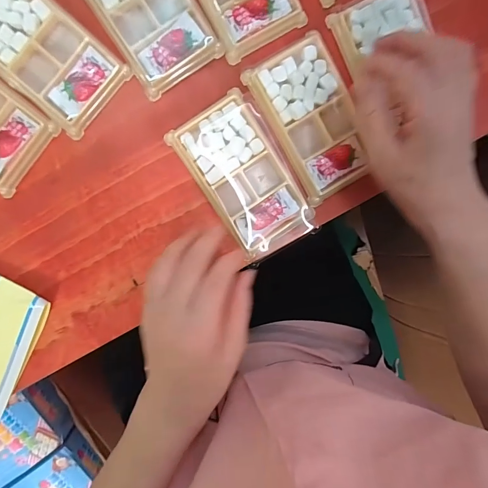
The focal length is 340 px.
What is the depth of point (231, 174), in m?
0.307
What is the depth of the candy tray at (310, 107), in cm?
30.8
